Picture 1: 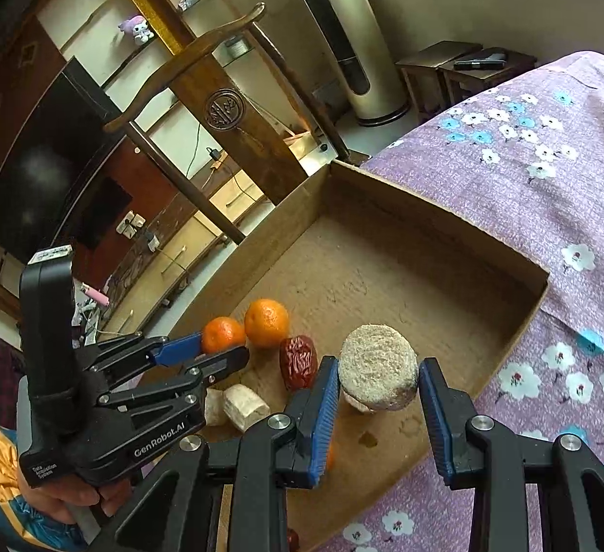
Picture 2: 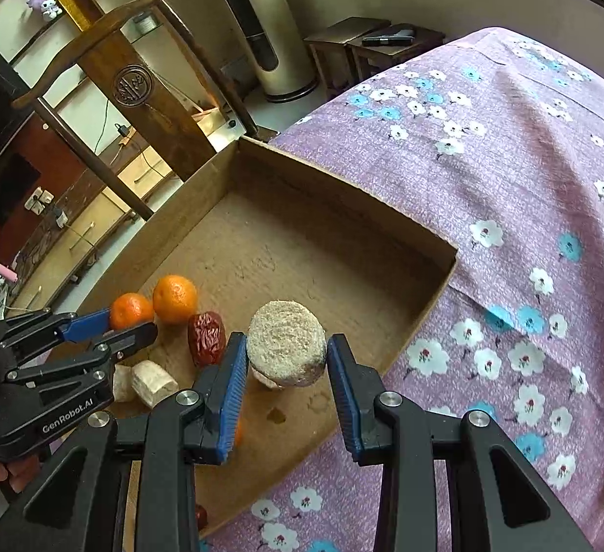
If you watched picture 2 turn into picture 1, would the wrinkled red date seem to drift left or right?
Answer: right
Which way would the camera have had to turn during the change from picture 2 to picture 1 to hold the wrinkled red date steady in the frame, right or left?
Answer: right
